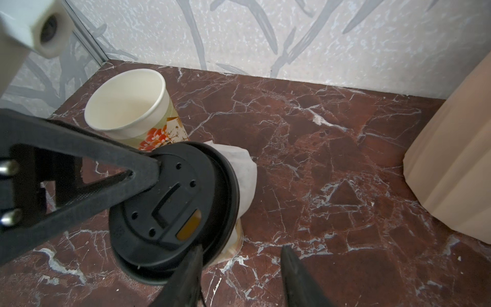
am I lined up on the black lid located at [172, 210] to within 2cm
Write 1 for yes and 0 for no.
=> 0
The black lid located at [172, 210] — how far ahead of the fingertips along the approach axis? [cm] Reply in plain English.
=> Depth-wise, along the approach, the black lid located at [172, 210] lies in front of the fingers by 1.7cm.
